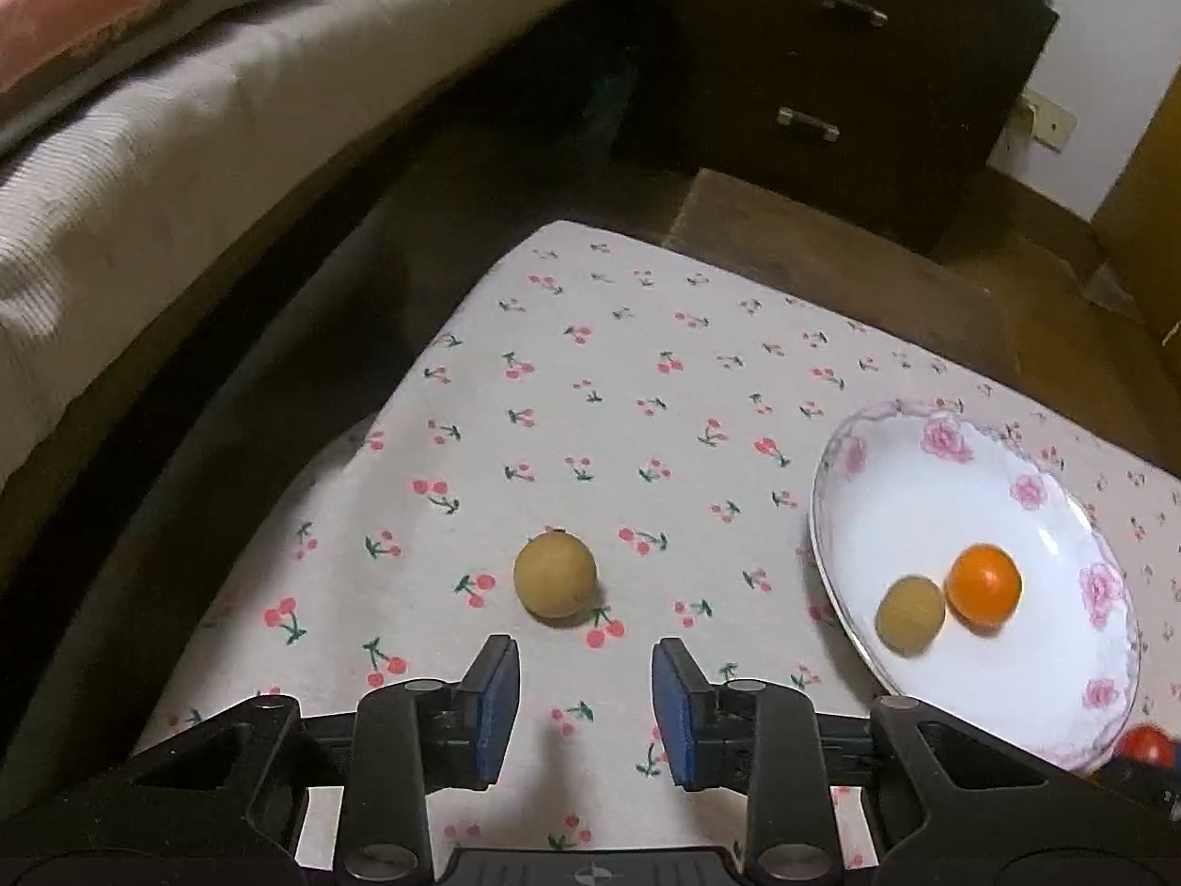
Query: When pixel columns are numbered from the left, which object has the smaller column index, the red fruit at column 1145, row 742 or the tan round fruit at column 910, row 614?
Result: the tan round fruit
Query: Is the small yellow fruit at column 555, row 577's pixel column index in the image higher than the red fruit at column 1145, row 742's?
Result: no
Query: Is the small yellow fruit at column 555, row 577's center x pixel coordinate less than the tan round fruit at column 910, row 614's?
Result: yes
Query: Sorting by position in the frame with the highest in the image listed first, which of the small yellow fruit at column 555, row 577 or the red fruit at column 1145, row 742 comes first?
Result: the small yellow fruit
